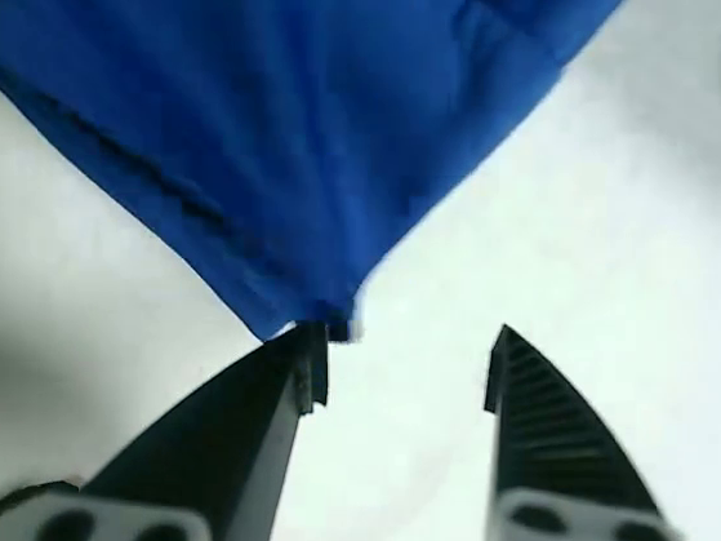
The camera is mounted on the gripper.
how far away is the point at 99,49 from the camera in this shot Answer: The depth is 0.150 m.
How far is it from the point at 279,242 over to the point at 99,49? Answer: approx 0.068 m
Can you estimate how far the point at 125,513 is from the point at 61,115? Answer: 0.120 m
Which is nearer to us in this shot, the point at 125,513 or the point at 61,115? Answer: The point at 125,513 is the nearer one.
Of the point at 279,242 and the point at 542,439, which has the smaller depth? Answer: Going with the point at 542,439.
